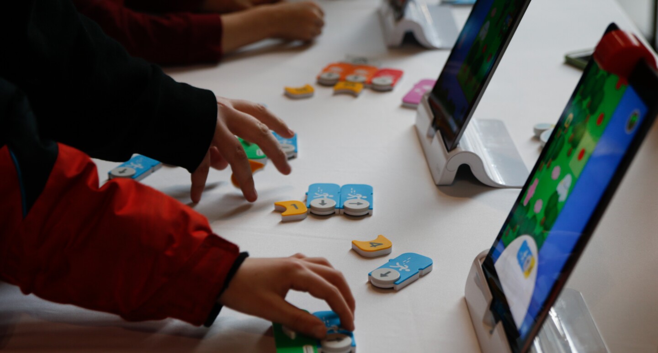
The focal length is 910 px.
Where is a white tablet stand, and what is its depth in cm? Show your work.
Pixel: (554, 329)
Opposite edges: (466, 302), (602, 339)
Apparent span = √((602 − 466)² + (339 − 302)²) = 141 px
Actual span ≈ 10.1 cm
Depth = focal length × actual span / apparent span = 910 × 10.1 / 141 = 65.2 cm
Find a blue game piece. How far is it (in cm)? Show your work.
Pixel: (400, 271)
Opposite edges: (370, 281), (431, 260)
Apparent span = √((431 − 370)² + (281 − 260)²) = 65 px
Actual span ≈ 5.0 cm
Depth = focal length × actual span / apparent span = 910 × 5.0 / 65 = 70.0 cm
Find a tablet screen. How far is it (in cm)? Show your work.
Pixel: (566, 194)
Opposite edges: (511, 340), (619, 78)
Apparent span = √((619 − 511)² + (340 − 78)²) = 283 px
Actual span ≈ 18.5 cm
Depth = focal length × actual span / apparent span = 910 × 18.5 / 283 = 59.5 cm
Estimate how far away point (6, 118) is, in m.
0.630
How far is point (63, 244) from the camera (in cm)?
63.5
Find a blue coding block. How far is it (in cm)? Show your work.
Pixel: (135, 168)
Opposite edges: (107, 174), (161, 163)
Apparent span = √((161 − 107)² + (174 − 163)²) = 55 px
Actual span ≈ 5.2 cm
Depth = focal length × actual span / apparent span = 910 × 5.2 / 55 = 86.0 cm
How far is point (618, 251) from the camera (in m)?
0.748
